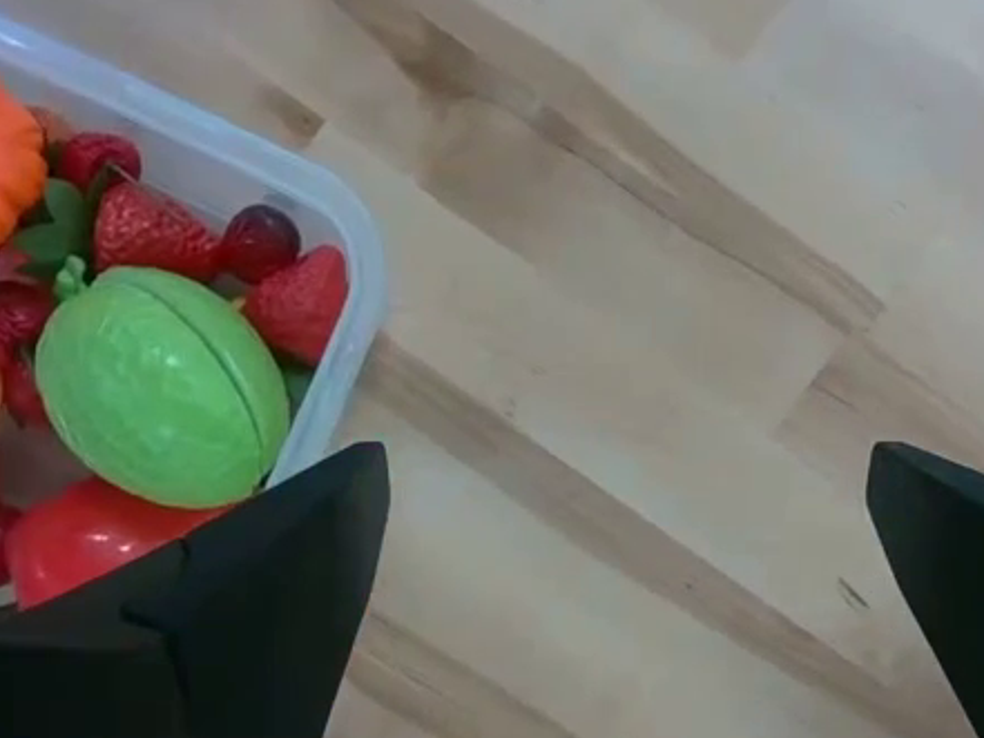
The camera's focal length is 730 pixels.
[request] Relative to where the hand is now, is the box at (x=329, y=266) left or right?
(A) left (B) right
[reply] A
[request] How far ahead, along the approach direction, is the box at (x=329, y=266) from the gripper fingers?
(A) 10.9 centimeters (B) 5.8 centimeters
[reply] A
